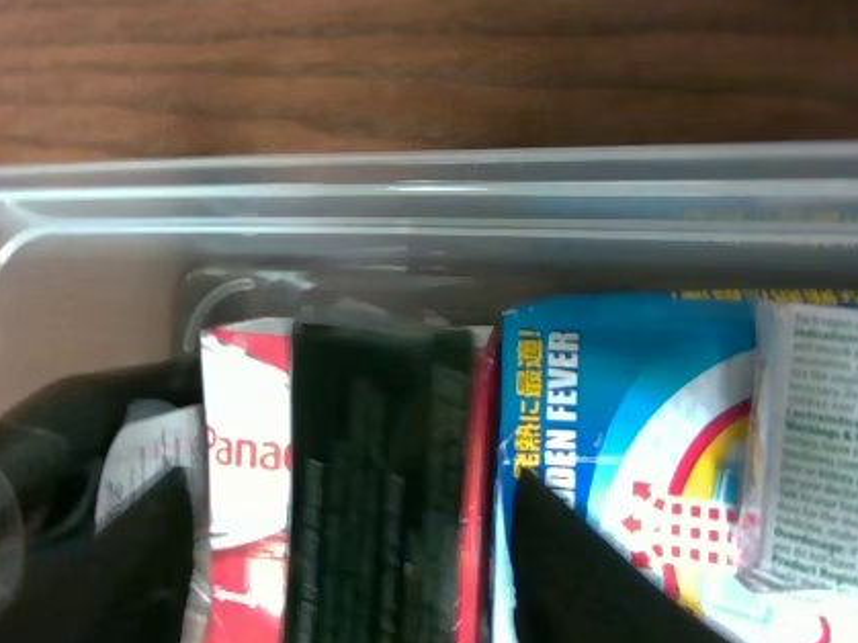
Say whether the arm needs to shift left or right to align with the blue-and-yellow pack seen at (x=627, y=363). Right
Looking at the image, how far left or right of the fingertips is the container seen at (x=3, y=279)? Left 7.7 cm
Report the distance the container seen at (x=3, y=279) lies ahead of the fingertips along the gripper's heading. 6.0 cm
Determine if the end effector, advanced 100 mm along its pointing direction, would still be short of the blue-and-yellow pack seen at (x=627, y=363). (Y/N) N
